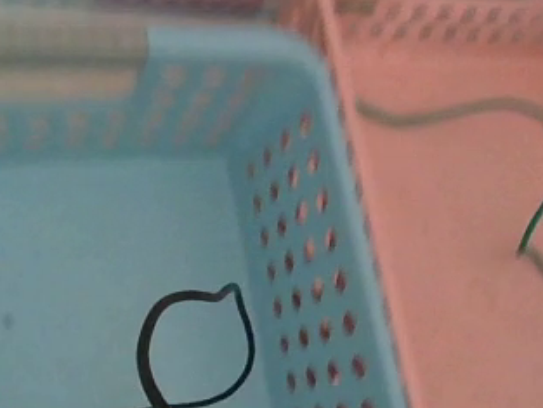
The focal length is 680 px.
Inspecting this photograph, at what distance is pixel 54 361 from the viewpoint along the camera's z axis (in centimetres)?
25.3

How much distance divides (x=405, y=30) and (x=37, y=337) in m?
0.225

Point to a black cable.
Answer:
(150,342)

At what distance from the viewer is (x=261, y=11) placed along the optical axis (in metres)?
0.359

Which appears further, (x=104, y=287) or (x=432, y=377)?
(x=432, y=377)

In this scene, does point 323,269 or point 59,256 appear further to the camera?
point 59,256

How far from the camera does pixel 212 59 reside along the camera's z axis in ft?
0.769

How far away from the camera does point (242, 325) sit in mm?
287

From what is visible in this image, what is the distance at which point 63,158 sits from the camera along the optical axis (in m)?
0.274

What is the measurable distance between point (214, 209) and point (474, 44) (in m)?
0.175

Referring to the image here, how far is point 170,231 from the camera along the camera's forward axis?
28.8 cm

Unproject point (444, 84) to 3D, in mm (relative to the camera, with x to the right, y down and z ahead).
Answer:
(91, -63, 376)

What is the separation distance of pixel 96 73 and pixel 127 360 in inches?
4.40

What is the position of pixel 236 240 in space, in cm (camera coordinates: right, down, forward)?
(-1.6, 1.6, 29.8)

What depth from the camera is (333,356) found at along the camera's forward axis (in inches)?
9.53

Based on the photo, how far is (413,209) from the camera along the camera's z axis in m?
0.343

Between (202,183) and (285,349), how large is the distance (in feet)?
0.267

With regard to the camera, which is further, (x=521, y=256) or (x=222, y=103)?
(x=521, y=256)

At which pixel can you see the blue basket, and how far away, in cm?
(313, 264), 25.3 cm
